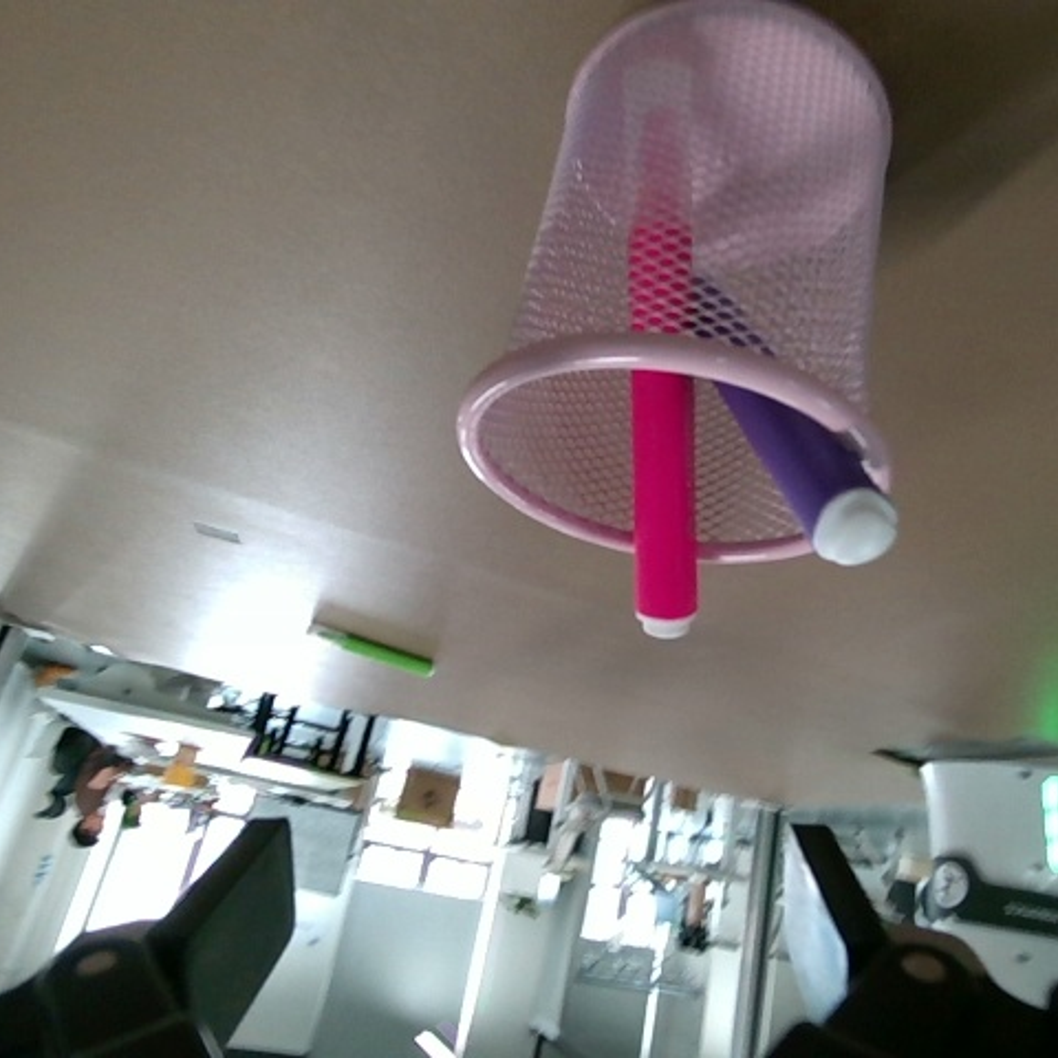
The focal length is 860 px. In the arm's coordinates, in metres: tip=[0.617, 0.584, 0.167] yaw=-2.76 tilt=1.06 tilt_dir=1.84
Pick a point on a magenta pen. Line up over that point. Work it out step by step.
Magenta pen: at (657, 422)
Spot straight below the gripper: (634, 394)
Error right in the image: about 0.007 m
Error up in the image: about 0.014 m, ignoring height (the point only appears below the landing spot because of the viewpoint)
Image right, in the arm's axes = (cos(yaw), sin(yaw)) = (cos(-2.76), sin(-2.76)) = (-0.928, -0.372)
Image up, in the arm's axes = (-sin(yaw), cos(yaw)) = (0.372, -0.928)
Move = error right * image right + error up * image up = 0.007 * (-0.928, -0.372) + 0.014 * (0.372, -0.928) = (-0.001, -0.016) m
Target = tip + move = (0.617, 0.584) + (-0.001, -0.016) = (0.616, 0.568) m
Distance to move = sqrt((-0.001)^2 + (-0.016)^2) = 0.016 m
Lined up before moving (within 0.02 m)? 0.016 < 0.02, so yes
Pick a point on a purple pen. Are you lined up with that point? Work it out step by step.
Purple pen: at (796, 448)
Spot straight below the gripper: (634, 394)
Error right in the image: about 0.033 m
Error up in the image: about 0.040 m, ignoring height (the point only appears below the landing spot because of the viewpoint)
Image right, in the arm's axes = (cos(yaw), sin(yaw)) = (cos(-2.76), sin(-2.76)) = (-0.928, -0.372)
Image up, in the arm's axes = (-sin(yaw), cos(yaw)) = (0.372, -0.928)
Move = error right * image right + error up * image up = 0.033 * (-0.928, -0.372) + 0.040 * (0.372, -0.928) = (-0.016, -0.049) m
Target = tip + move = (0.617, 0.584) + (-0.016, -0.049) = (0.601, 0.535) m
Distance to move = sqrt((-0.016)^2 + (-0.049)^2) = 0.052 m
Lined up (within 0.02 m)? 0.052 >= 0.02, so no
